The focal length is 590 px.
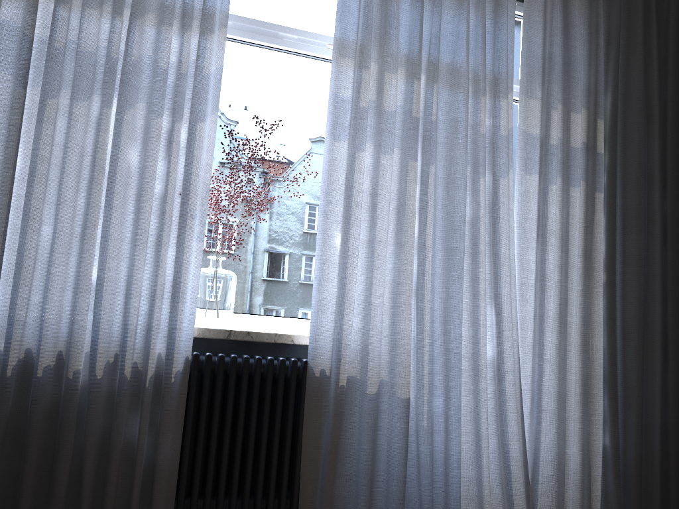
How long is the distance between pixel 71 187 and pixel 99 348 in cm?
56

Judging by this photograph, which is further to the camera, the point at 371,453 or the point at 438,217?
the point at 438,217

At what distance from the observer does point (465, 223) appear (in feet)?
8.14

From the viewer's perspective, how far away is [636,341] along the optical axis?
8.72 ft

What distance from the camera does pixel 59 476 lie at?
1.91m

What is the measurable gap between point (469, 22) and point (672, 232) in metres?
1.37

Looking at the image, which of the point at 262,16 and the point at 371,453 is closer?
the point at 371,453

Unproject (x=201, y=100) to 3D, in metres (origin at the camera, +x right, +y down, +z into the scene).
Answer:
(-0.51, -0.61, 2.18)

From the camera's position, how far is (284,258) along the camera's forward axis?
265cm

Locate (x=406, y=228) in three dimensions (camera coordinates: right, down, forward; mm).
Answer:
(271, -144, 2371)

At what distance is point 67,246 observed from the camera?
2011mm

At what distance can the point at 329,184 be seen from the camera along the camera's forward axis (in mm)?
2332

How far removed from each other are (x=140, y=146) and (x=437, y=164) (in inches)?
46.9

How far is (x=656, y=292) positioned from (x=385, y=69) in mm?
1603

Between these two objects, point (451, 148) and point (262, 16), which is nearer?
point (451, 148)

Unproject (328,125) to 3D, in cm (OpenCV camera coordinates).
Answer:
(-4, -56, 238)

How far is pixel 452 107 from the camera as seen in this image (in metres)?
2.52

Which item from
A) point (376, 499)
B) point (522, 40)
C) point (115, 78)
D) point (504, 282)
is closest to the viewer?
point (115, 78)

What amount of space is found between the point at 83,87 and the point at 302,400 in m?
1.38

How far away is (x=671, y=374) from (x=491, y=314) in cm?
96

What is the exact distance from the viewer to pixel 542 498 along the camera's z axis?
2.49 meters

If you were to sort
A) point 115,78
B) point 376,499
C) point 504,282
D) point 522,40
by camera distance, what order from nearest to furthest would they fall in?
point 115,78, point 376,499, point 504,282, point 522,40

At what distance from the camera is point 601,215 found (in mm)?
2668
